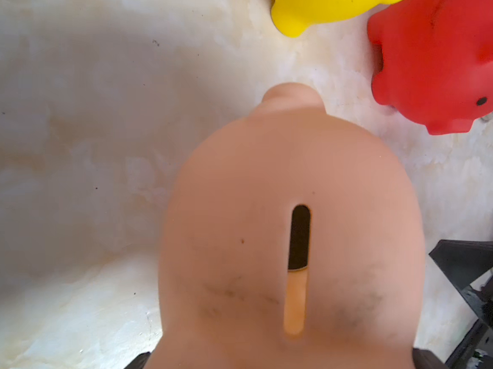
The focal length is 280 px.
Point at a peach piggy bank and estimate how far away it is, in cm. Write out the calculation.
Position in the image: (287, 177)
Endpoints: (158, 275), (423, 280)
Span in the image = sqrt((423 - 158)^2 + (280 - 275)^2) = 265 px
True span ≈ 7.5 cm
Depth = focal length * true span / span in the image = 280 * 7.5 / 265 = 7.9 cm
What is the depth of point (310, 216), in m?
0.07
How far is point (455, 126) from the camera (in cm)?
22.9
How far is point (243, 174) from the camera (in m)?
0.07
